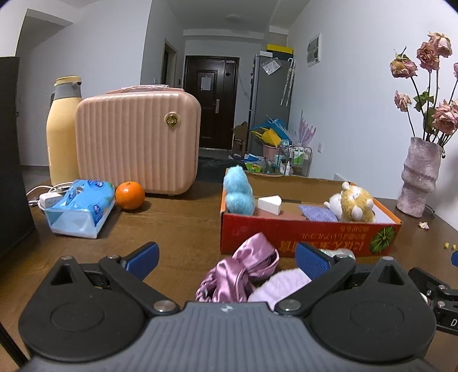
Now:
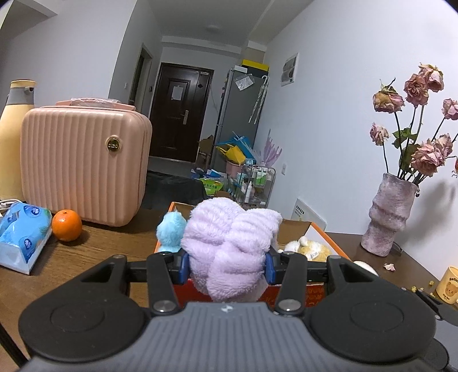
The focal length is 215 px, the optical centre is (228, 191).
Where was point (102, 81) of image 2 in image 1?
[131, 79]
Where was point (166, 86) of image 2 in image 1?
[194, 78]
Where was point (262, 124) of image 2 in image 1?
[294, 106]
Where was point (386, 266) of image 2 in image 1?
[421, 224]
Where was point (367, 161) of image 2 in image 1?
[396, 131]
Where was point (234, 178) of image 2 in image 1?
[271, 160]
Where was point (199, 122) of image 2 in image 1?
[232, 110]
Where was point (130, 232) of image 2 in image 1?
[189, 199]
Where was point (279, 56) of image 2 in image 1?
[302, 38]
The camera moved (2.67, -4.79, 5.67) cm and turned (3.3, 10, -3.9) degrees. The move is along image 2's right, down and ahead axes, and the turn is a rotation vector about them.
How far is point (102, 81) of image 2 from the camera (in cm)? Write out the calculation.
Match in image 1: (131, 79)
Lens distortion: too large to triangulate
Estimated depth ≈ 197.4 cm
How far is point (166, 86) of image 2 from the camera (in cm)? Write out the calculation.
Match in image 1: (194, 78)
Lens distortion: too large to triangulate
Estimated depth ≈ 405.3 cm
